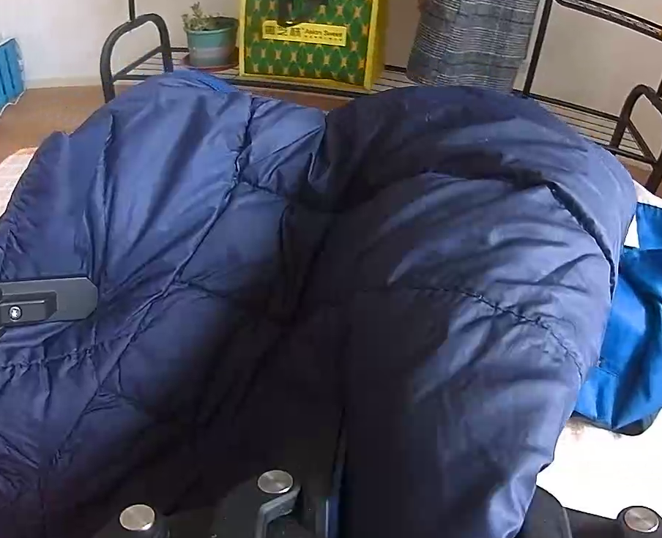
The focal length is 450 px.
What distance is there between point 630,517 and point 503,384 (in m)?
0.04

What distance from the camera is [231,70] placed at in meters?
1.07

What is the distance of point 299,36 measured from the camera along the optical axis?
3.073ft

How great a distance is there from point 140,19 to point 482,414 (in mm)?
1404

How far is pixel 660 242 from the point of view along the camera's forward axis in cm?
36.4

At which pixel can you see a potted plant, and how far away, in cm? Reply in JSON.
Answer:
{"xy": [211, 38], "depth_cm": 103.4}

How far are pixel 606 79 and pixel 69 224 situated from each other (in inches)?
59.10

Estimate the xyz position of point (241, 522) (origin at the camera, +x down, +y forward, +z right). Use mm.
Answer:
(41, 65, -16)

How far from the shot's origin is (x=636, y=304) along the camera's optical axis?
32.8cm

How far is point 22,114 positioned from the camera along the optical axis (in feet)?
4.97

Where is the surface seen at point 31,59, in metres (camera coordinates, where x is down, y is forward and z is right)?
(-1.000, 1.658, -1.482)

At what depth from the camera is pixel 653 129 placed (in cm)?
108.7

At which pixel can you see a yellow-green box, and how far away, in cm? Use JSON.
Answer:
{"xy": [313, 23], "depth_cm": 90.5}

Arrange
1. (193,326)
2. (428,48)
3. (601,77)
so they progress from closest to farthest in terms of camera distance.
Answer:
(193,326) < (428,48) < (601,77)

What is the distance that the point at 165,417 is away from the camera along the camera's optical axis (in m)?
0.14

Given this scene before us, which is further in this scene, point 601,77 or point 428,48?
point 601,77

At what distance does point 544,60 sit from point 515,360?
4.704ft

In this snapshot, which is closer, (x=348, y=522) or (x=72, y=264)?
(x=348, y=522)

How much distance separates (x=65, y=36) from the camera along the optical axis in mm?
1555
